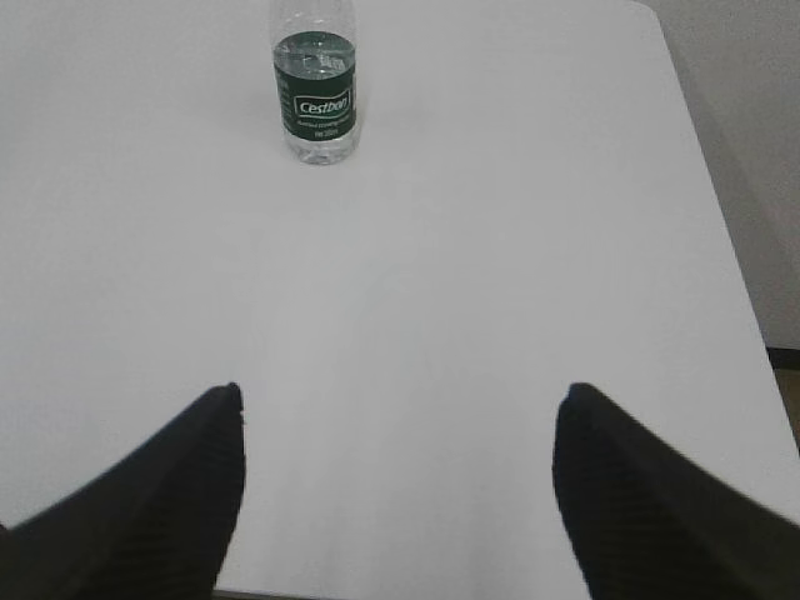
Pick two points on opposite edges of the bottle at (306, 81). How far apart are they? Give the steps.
Actual span ~ 5.4 cm
Endpoints: (277, 82), (354, 81)
Span in the image = sqrt((354 - 277)**2 + (82 - 81)**2) = 77 px
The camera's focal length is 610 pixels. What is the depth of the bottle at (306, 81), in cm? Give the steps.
Depth = focal length * actual span / span in the image = 610 * 5.4 / 77 = 42.8 cm
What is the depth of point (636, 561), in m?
0.086
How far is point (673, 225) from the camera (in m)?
0.457
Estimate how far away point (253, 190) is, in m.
0.466
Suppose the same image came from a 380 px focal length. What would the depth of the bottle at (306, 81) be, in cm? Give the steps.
Depth = focal length * actual span / span in the image = 380 * 5.4 / 77 = 26.6 cm
